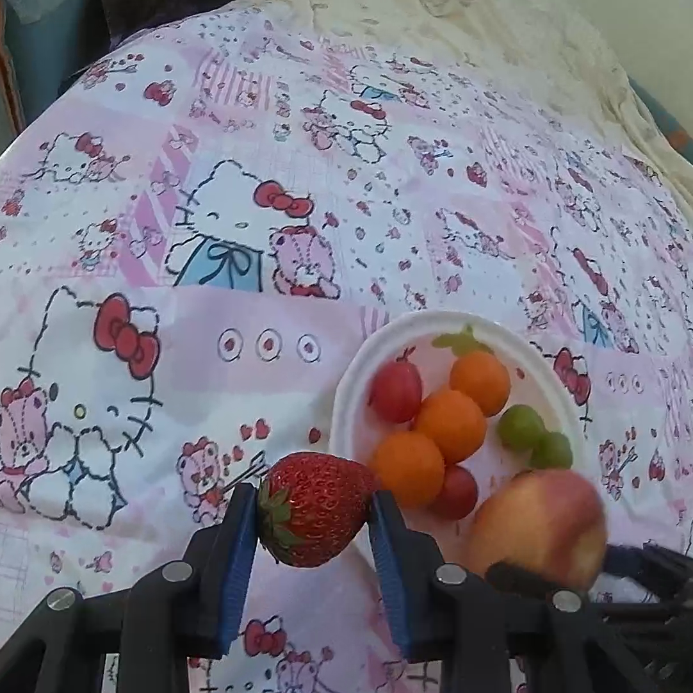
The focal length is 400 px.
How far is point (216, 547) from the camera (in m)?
0.09
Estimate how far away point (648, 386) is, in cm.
28.5
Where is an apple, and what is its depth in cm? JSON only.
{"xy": [541, 529], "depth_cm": 15.5}
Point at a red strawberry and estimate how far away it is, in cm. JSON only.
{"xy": [317, 517], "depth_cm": 11.1}
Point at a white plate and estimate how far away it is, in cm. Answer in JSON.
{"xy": [349, 398], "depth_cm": 21.3}
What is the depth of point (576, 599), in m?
0.06
